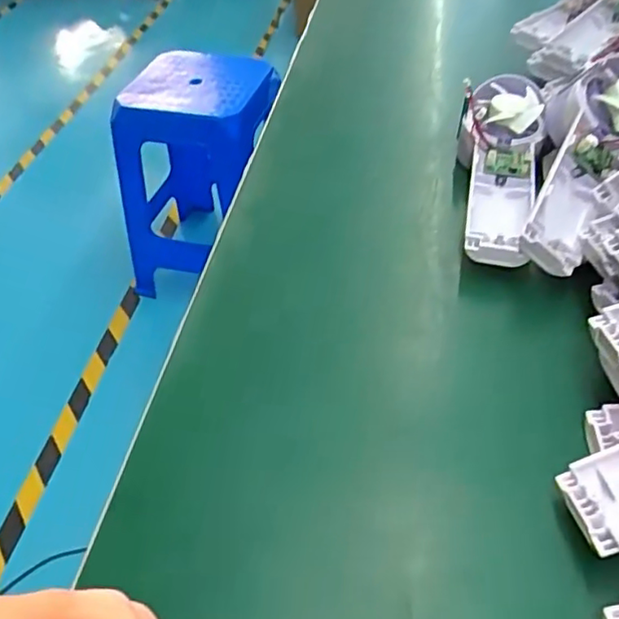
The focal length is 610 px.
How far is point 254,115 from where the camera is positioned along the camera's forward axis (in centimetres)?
114.7

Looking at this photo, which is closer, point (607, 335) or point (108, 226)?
point (607, 335)

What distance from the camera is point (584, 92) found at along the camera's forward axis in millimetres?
419

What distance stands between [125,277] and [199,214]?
0.301 m

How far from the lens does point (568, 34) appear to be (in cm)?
52.6

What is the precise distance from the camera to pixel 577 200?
402 mm

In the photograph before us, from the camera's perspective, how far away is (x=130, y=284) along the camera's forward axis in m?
1.459

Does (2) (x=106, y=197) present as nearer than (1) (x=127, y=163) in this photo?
No

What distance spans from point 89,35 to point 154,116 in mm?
1785

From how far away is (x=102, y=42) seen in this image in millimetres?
2495

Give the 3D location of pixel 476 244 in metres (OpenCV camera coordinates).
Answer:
(0.104, -0.040, 0.379)

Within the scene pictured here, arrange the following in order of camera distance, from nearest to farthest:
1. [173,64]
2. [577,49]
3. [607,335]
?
1. [607,335]
2. [577,49]
3. [173,64]

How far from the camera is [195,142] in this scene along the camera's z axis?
1.197 metres

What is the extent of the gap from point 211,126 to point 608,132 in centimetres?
85.5

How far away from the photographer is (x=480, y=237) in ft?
1.244

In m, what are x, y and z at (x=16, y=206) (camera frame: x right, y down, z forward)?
(-0.824, -0.290, 1.711)

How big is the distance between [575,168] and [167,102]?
2.952 ft

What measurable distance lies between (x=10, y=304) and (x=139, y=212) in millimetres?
563

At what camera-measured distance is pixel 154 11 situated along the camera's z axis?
2403 millimetres

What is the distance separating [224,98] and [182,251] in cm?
35.3

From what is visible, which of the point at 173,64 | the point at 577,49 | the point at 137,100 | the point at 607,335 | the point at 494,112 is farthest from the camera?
the point at 173,64

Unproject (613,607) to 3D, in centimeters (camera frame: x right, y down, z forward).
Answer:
(11.8, 11.6, 23.6)

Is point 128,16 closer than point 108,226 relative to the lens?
No
